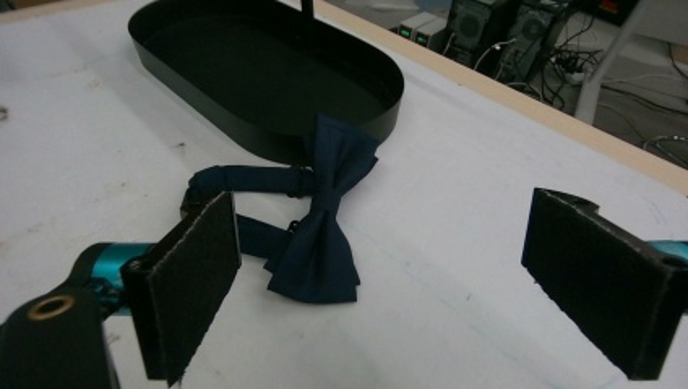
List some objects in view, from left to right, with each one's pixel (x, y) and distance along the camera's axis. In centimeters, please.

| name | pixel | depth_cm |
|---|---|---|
| black oval tray | [263, 72] | 34.4 |
| navy blue bow tie | [310, 261] | 19.4 |
| power supply box | [432, 34] | 155.4 |
| black computer tower | [474, 26] | 135.1 |
| black computer tower | [536, 29] | 137.9 |

